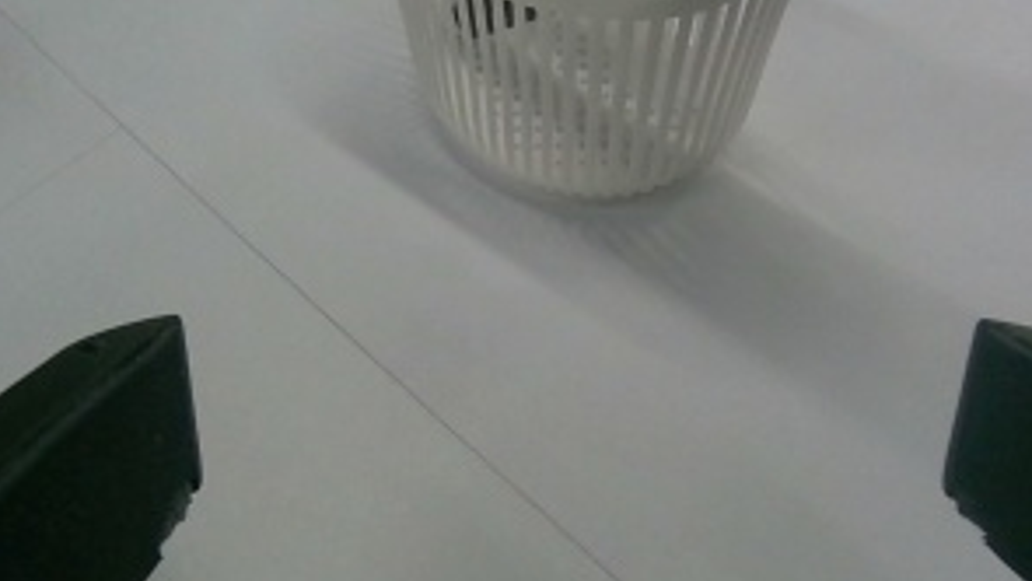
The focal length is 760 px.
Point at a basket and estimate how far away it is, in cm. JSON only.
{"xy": [589, 71], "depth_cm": 21.0}
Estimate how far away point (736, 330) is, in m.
0.236
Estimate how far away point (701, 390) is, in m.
0.227
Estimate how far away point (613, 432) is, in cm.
22.2
